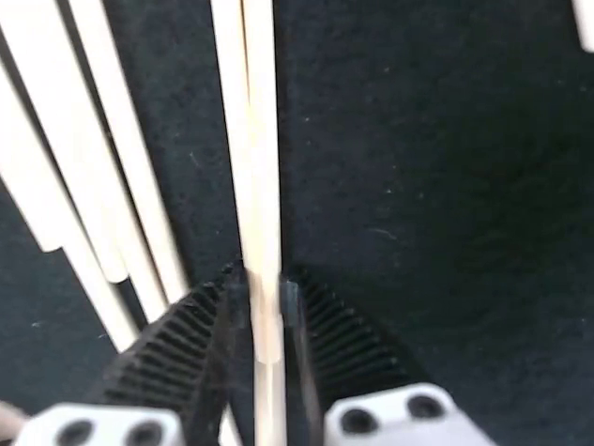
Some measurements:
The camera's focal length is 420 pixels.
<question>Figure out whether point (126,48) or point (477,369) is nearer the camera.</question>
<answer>point (126,48)</answer>
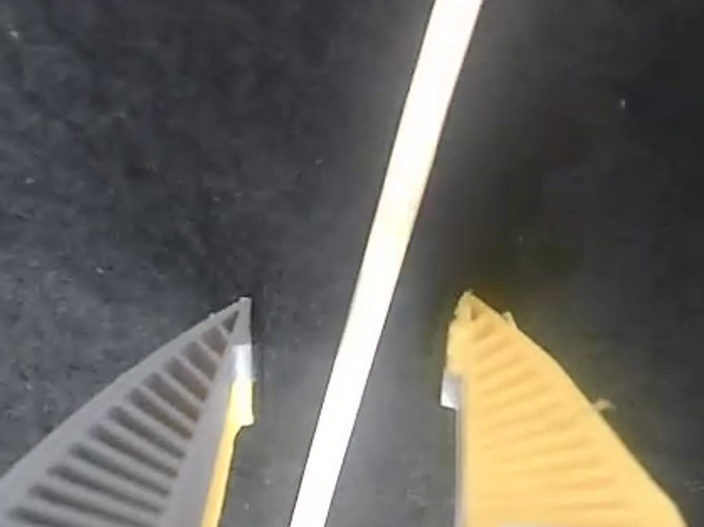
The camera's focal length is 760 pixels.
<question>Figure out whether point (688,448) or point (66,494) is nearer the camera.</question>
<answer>point (66,494)</answer>
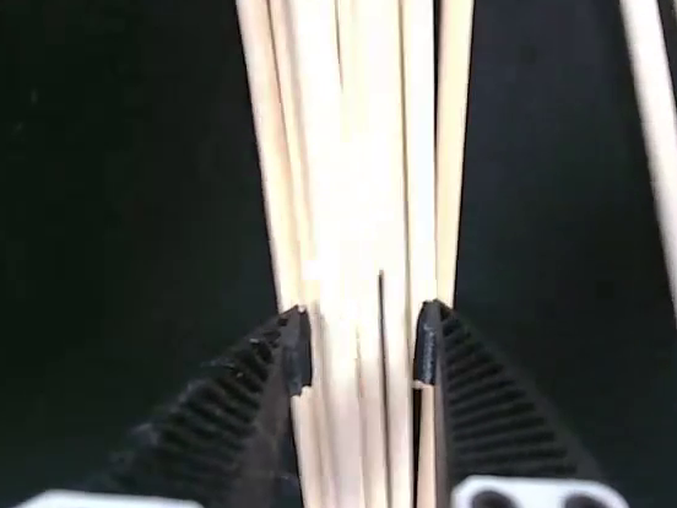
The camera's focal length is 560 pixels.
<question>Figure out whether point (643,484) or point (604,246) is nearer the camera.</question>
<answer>point (604,246)</answer>
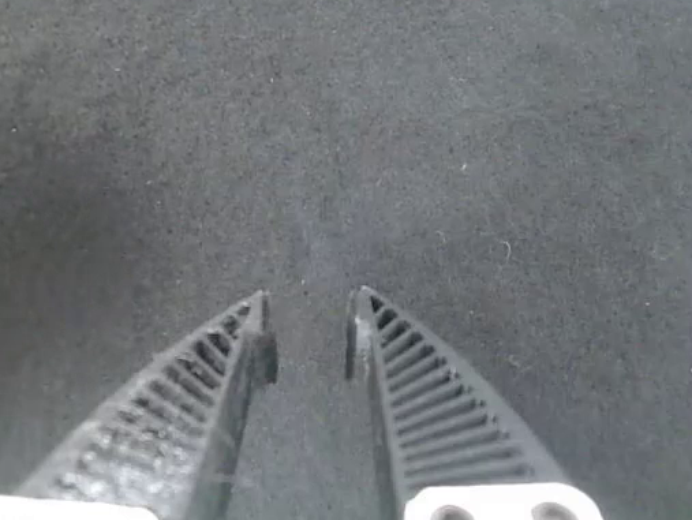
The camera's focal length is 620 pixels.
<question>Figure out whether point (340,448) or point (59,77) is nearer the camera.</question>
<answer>point (340,448)</answer>
